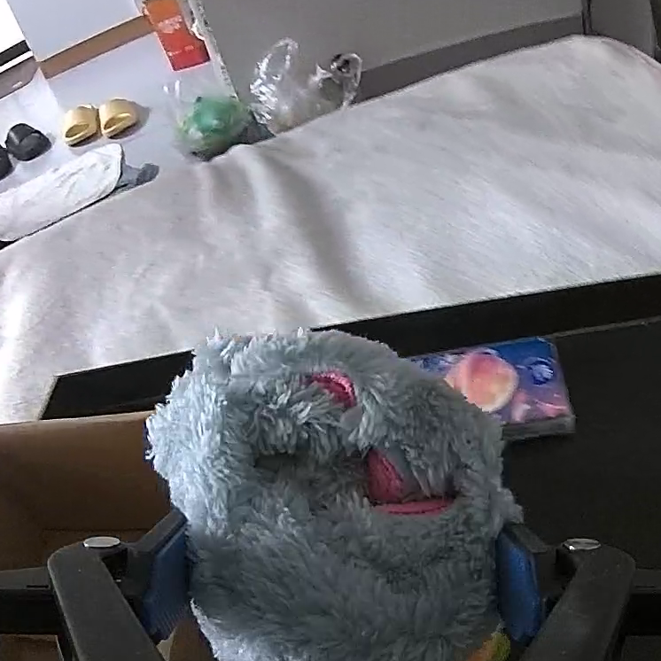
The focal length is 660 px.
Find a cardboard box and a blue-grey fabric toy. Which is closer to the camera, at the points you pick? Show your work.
Cardboard box: pixel (185, 50), depth ≈ 183.0 cm
Blue-grey fabric toy: pixel (343, 498), depth ≈ 11.2 cm
Compare the depths: 11.2 < 183.0
Closer: blue-grey fabric toy
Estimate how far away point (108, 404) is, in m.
0.402
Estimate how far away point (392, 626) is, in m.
0.104
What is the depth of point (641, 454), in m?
0.285
